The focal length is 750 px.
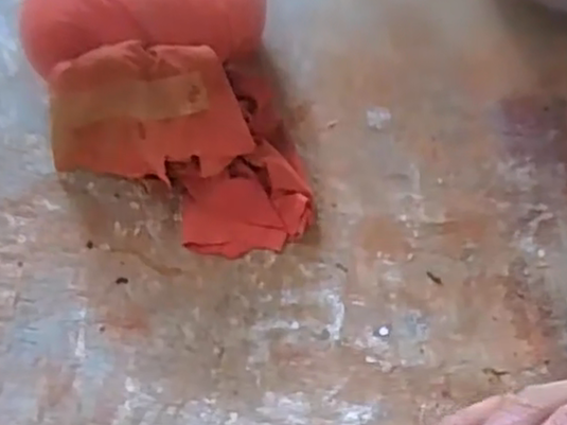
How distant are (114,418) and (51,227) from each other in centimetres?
15.1

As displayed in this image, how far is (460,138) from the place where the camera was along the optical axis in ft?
1.86

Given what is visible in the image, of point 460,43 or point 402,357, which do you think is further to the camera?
point 460,43

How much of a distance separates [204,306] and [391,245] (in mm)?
139

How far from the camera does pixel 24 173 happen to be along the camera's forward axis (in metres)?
0.56

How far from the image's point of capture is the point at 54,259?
537mm

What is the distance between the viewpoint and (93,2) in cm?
50.4

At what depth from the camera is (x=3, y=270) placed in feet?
1.75

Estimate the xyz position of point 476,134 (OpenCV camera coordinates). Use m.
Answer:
(0.143, -0.057, 0.567)

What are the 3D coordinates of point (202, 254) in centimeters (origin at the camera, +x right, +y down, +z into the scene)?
(-5.8, 3.0, 53.3)

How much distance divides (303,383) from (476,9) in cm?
32.7

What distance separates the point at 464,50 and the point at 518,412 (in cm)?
38.8

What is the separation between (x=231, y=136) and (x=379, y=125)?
0.397 feet

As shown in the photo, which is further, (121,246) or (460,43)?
(460,43)

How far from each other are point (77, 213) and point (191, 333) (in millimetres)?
127

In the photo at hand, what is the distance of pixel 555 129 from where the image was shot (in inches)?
22.39

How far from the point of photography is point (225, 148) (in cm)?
51.7

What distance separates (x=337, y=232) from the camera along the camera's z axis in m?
0.54

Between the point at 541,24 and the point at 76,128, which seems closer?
the point at 76,128

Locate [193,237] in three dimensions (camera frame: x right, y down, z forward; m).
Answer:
(-0.065, 0.019, 0.537)

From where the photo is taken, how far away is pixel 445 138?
1.857 ft
